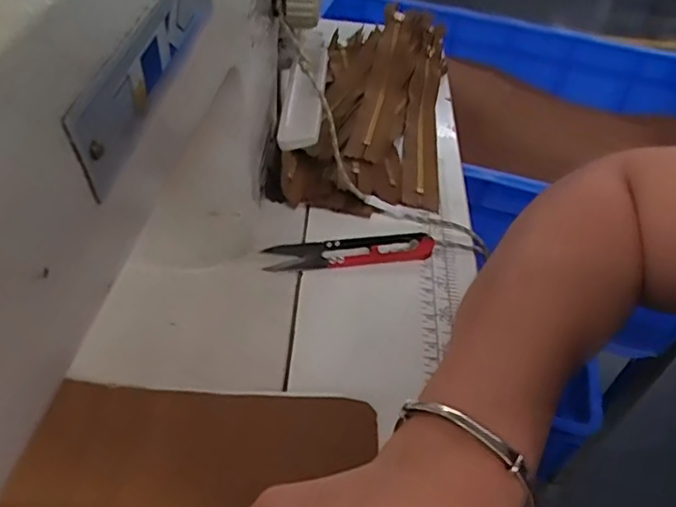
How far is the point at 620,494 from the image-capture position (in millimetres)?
1022

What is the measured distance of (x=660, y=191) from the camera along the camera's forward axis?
1.027ft

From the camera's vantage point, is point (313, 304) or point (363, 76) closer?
point (313, 304)

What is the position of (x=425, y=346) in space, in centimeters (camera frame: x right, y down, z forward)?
(4.9, 5.2, 33.7)

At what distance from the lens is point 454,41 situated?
86.1 cm

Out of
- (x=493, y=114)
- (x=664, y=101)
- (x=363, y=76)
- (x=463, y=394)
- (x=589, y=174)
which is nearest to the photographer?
(x=463, y=394)

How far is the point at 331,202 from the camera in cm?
40.2

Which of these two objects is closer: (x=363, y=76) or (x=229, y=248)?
(x=229, y=248)

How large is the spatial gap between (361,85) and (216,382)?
0.885 ft

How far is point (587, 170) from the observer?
0.339 metres

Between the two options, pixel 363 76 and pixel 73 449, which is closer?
pixel 73 449

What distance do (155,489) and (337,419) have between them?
0.289ft

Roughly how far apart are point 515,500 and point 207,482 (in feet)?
0.434

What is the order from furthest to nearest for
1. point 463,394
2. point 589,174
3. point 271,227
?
point 271,227
point 589,174
point 463,394

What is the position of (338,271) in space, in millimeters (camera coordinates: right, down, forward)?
(0, 11, 367)

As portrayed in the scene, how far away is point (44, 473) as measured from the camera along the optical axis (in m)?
0.260

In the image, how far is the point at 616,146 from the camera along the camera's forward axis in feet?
2.491

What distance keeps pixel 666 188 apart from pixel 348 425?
203 mm

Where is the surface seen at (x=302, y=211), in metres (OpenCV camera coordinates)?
(-0.024, -0.028, 0.404)

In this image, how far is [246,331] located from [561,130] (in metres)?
0.564

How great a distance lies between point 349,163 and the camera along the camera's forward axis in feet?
1.366

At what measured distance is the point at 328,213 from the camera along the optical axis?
0.402 meters

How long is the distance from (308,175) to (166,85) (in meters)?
0.238
